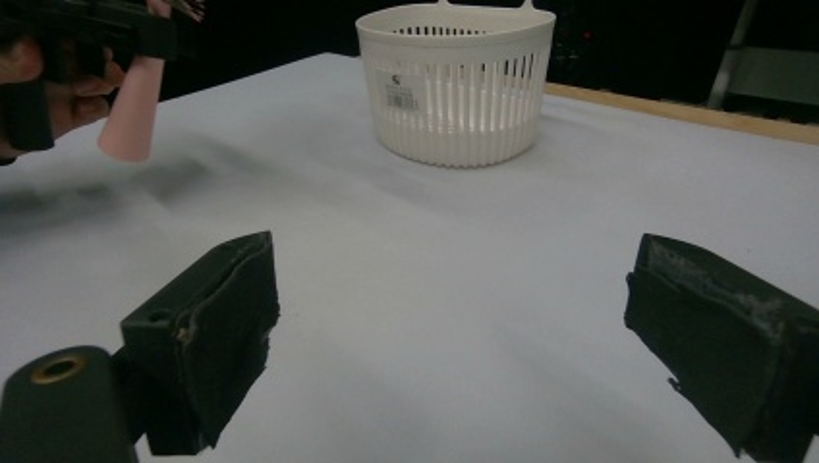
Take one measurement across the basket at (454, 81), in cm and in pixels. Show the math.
Real span ≈ 13.9 cm
Opposite edges: (366, 83), (543, 83)
Span in pixels = 543 − 366 = 177 px
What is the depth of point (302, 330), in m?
0.214
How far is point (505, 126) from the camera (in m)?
0.319
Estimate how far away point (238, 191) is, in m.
0.335
